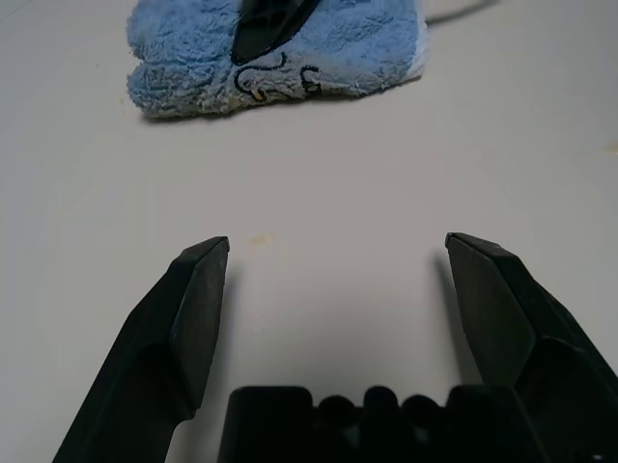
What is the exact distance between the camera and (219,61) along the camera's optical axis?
7.78 inches

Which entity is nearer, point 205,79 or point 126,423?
point 126,423

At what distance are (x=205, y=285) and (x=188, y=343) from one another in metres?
0.019

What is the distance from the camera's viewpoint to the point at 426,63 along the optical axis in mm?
213

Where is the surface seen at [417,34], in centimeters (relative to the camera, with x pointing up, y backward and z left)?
(10.8, -20.4, -5.8)

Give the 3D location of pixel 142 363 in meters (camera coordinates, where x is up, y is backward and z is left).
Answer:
(-0.024, -0.071, 0.031)

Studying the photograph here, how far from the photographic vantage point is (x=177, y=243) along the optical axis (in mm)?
163

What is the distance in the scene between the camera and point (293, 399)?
66 mm

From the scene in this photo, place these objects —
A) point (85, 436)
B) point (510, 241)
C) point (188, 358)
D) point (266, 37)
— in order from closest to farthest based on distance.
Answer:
point (85, 436) < point (188, 358) < point (510, 241) < point (266, 37)

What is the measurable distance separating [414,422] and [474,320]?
5.0 centimetres

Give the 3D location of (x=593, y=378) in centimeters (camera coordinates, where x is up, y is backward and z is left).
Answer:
(-2.7, -7.1, -5.3)

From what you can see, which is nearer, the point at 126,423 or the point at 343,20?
the point at 126,423

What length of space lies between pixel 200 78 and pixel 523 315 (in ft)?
0.609

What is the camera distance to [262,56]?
19.6 cm

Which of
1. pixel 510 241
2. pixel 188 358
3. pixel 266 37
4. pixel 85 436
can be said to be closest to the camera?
pixel 85 436

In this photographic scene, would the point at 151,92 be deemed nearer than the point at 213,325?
No

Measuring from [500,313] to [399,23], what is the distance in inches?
6.82

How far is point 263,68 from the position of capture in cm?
19.8

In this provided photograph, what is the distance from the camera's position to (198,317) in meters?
0.090

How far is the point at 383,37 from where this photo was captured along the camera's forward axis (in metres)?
0.201

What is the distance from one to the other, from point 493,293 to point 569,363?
0.023 m

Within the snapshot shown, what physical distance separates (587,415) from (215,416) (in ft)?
0.325

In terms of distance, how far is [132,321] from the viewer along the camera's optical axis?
0.077m
